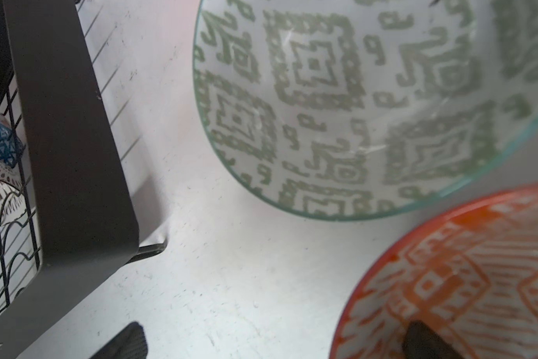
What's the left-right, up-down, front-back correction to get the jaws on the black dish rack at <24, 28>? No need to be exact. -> 18 cm left, then 10 cm up, then 14 cm forward
